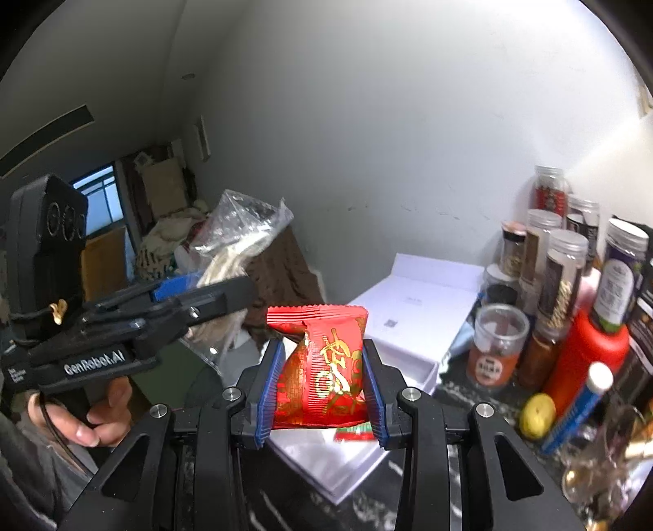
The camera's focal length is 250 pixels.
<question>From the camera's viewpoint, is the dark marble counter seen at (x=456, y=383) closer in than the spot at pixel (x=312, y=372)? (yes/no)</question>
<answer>No</answer>
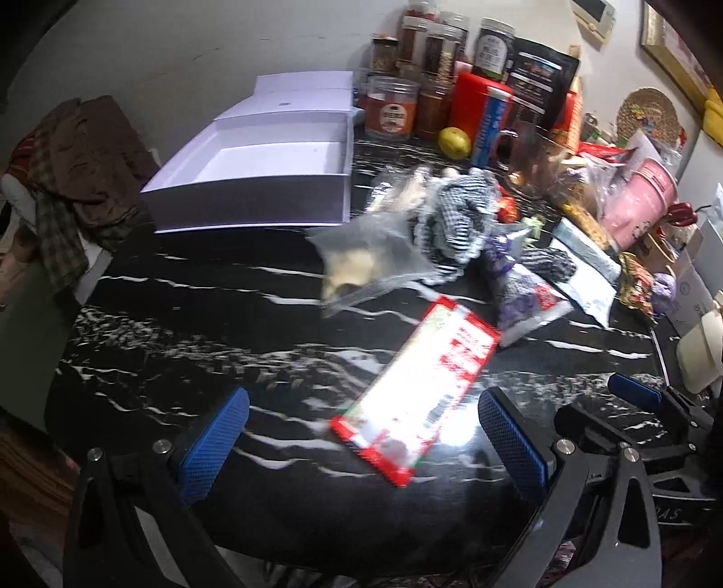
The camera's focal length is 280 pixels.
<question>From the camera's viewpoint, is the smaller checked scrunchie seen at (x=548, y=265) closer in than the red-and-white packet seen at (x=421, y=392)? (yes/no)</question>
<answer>No</answer>
